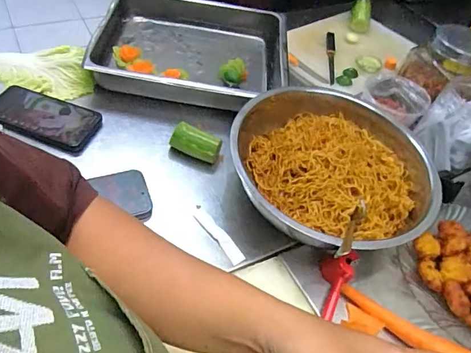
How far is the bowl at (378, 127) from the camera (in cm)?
54.2
